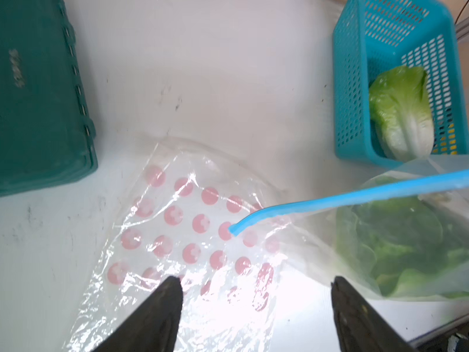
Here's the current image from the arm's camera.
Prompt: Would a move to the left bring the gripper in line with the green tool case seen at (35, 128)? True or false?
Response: true

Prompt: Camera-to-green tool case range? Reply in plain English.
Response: The camera is 200 millimetres from the green tool case.

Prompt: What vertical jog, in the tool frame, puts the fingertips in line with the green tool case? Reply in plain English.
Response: Shift 38 millimetres up to line up.

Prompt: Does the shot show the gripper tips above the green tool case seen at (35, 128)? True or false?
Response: False.

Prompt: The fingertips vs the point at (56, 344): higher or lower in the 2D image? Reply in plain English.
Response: In the 2D image, the fingertips appear higher than the point at (56, 344).

